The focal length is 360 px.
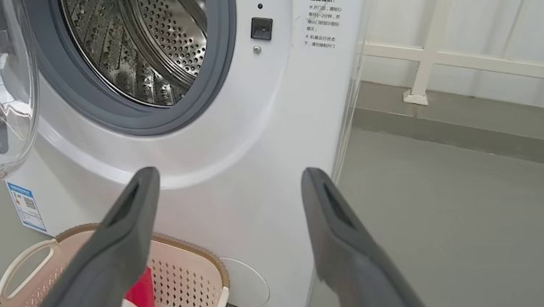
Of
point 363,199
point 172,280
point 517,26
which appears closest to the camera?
point 172,280

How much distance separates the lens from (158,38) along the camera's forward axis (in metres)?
0.831

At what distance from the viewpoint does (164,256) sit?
0.564 m

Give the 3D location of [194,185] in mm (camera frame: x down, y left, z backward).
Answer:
(45, 109, -493)

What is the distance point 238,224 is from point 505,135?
3.189ft

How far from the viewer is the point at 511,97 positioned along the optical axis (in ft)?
4.369

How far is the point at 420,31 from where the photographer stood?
4.084 ft

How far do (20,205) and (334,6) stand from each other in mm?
703

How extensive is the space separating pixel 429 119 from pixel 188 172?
91.5 cm

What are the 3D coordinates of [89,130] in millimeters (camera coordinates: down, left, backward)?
(-37, 287, -530)

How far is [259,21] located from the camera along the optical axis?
1.246 ft

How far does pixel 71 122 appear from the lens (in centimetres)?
53.4

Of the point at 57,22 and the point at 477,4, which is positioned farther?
the point at 477,4

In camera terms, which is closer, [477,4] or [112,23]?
[112,23]

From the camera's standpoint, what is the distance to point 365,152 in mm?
1129

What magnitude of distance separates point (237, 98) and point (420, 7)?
39.96 inches

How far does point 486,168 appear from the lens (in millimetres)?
1102

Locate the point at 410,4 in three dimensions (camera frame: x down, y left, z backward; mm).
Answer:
(-480, -438, -1218)

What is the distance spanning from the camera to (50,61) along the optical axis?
0.493 m

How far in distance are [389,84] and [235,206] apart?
41.26 inches

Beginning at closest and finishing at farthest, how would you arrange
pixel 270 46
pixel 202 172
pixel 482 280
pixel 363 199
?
pixel 270 46 < pixel 202 172 < pixel 482 280 < pixel 363 199

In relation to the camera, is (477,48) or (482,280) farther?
(477,48)

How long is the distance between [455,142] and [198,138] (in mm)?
962
